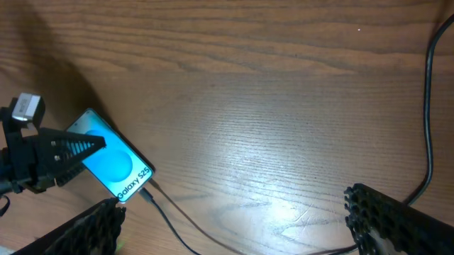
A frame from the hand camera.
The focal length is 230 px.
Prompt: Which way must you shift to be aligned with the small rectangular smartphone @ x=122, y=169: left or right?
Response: left

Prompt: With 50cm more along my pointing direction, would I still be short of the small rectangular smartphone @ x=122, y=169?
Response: no

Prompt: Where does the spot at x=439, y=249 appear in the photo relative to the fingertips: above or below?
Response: below

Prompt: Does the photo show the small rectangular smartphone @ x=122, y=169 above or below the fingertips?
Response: above

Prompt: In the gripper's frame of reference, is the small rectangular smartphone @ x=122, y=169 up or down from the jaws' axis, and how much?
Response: down by 13.6cm

